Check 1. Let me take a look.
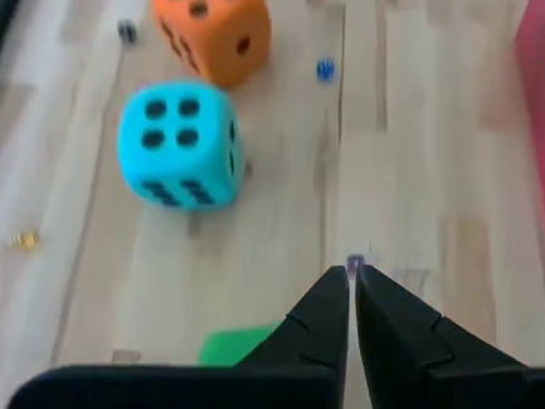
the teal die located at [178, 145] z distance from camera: 30.6 centimetres.
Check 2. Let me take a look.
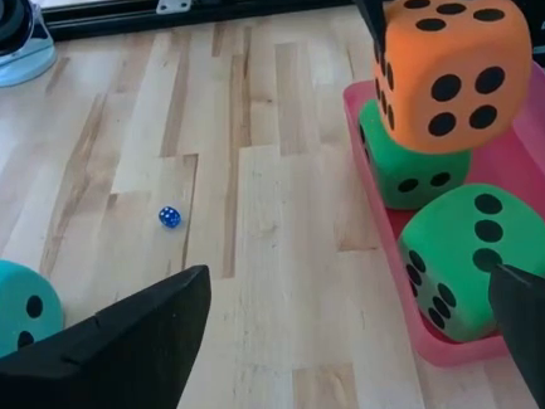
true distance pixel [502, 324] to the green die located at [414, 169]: 22.8 centimetres.
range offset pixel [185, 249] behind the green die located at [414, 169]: 6.0 centimetres.
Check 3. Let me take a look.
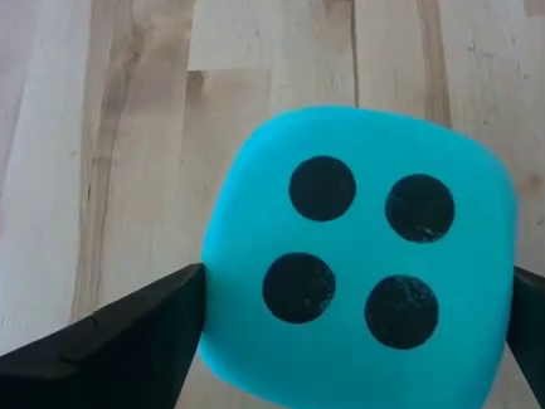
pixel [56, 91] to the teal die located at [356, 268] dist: 19.9 centimetres.
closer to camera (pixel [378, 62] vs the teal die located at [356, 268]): The teal die located at [356, 268].
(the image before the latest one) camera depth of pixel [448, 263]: 23.4 centimetres.
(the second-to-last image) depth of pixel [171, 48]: 58.9 centimetres.
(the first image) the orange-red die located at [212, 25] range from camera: 34.4 centimetres.
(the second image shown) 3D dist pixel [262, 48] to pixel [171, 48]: 13.1 centimetres.
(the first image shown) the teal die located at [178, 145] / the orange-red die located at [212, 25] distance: 11.3 centimetres.
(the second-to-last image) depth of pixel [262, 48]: 55.6 centimetres.
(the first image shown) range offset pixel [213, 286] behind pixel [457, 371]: 29.4 centimetres.
